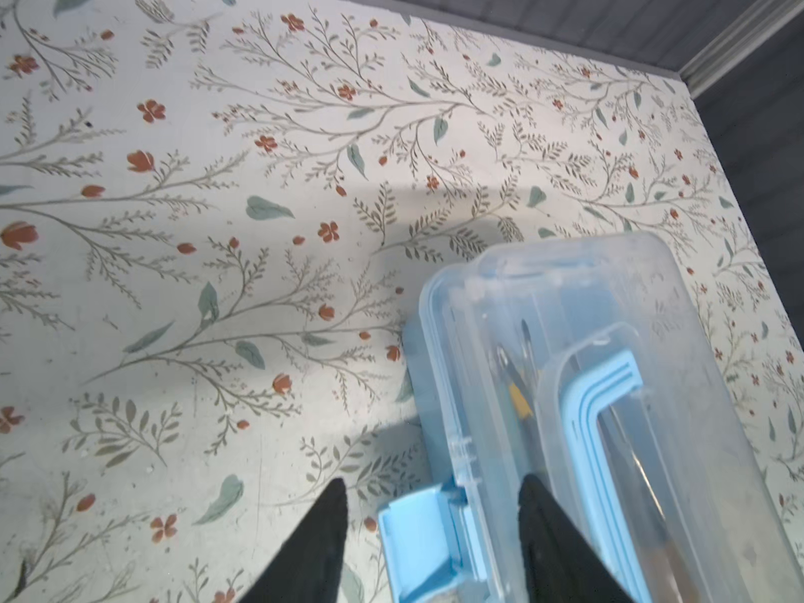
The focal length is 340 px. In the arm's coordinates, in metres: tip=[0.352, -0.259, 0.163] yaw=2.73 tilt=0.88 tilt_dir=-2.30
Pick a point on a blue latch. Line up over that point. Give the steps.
Blue latch: pixel (420, 538)
Spot straight below the gripper: (349, 465)
Offset right in the picture ≈ 0.033 m
Offset up in the picture ≈ -0.034 m
Picture right, in the arm's axes = (cos(yaw), sin(yaw)) = (cos(2.73), sin(2.73)) = (-0.916, 0.400)
Picture up, in the arm's axes = (-sin(yaw), cos(yaw)) = (-0.400, -0.916)
Move = offset right × picture right + offset up × picture up = 0.033 × (-0.916, 0.400) + (-0.034) × (-0.400, -0.916) = (-0.017, 0.044) m
Target = tip + move = (0.352, -0.259) + (-0.017, 0.044) = (0.335, -0.215) m
Distance to move = √((-0.017)² + 0.044²) = 0.047 m
Lined up before moving (within 0.02 m)? 0.047 ≥ 0.02, so no
